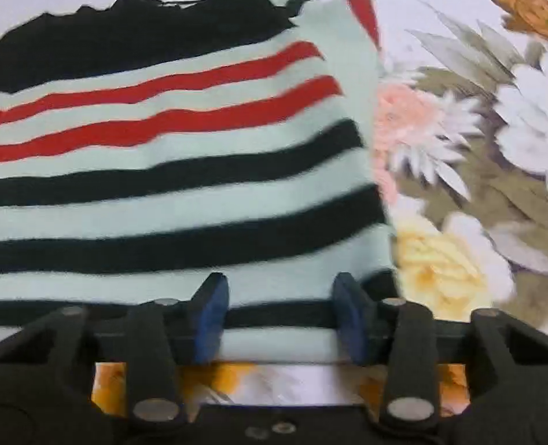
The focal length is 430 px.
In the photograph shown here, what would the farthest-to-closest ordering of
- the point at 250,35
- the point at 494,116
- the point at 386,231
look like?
the point at 250,35 > the point at 494,116 > the point at 386,231

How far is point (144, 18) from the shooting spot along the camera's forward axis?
297 mm

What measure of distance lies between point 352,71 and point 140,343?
0.195m

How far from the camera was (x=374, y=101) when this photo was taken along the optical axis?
0.217 m

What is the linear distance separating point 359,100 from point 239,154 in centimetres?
7.2

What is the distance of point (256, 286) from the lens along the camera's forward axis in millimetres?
161

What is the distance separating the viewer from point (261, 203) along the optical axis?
7.06 inches

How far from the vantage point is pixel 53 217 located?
18.6 centimetres

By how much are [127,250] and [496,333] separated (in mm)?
144

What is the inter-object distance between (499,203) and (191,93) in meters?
0.168

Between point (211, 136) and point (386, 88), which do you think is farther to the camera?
point (386, 88)

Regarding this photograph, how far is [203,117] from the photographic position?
0.691 ft

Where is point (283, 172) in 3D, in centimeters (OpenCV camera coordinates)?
(0.4, -2.2, 18.6)

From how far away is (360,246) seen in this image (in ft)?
0.522

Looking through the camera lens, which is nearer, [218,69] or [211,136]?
[211,136]

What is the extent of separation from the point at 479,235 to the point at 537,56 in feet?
0.552

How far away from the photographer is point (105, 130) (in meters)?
0.212

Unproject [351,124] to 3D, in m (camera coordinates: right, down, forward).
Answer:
(0.034, -0.043, 0.184)

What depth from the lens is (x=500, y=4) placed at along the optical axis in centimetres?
28.6

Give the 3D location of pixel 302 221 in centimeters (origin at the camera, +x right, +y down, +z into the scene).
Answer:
(1.2, 0.0, 17.2)

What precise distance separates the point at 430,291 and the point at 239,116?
123mm

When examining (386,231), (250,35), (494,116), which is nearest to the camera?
(386,231)

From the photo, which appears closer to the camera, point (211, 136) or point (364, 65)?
point (211, 136)
